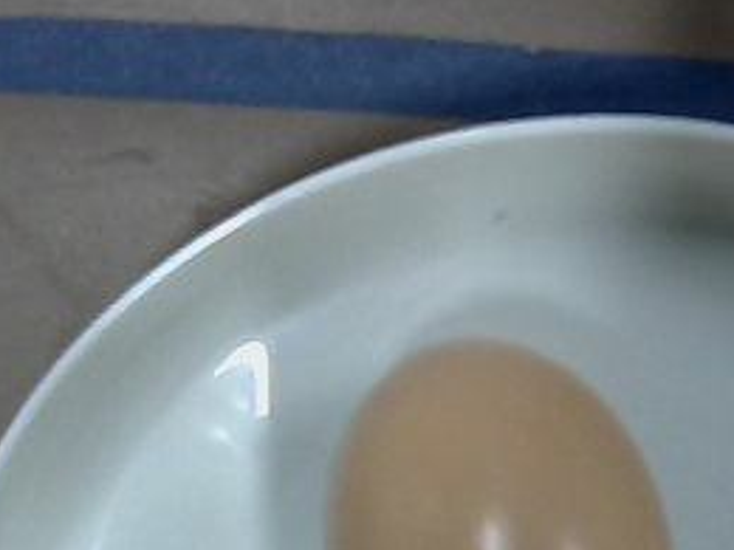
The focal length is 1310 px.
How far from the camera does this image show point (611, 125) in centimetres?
15.8

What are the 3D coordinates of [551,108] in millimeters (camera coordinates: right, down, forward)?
(24, -22, 175)

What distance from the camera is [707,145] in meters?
0.16

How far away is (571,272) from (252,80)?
49 millimetres

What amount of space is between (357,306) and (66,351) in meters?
0.04

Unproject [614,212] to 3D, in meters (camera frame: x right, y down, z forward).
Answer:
(0.032, -0.008, 0.168)

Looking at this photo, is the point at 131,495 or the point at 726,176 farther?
the point at 131,495

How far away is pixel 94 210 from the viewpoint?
182 millimetres

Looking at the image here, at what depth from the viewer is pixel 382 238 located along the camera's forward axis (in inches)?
6.74

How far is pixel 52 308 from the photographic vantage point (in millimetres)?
186

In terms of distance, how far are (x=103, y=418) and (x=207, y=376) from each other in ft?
0.05

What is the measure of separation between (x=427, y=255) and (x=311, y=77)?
0.092 feet

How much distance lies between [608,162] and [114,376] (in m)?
0.07

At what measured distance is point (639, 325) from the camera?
0.17 metres

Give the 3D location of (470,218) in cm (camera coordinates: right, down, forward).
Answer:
(1.3, -0.7, 16.9)

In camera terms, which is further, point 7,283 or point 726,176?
point 7,283

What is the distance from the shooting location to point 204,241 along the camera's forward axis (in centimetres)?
16.6

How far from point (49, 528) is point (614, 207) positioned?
3.50 inches

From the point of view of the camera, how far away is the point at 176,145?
0.18 m

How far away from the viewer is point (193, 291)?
0.17 metres
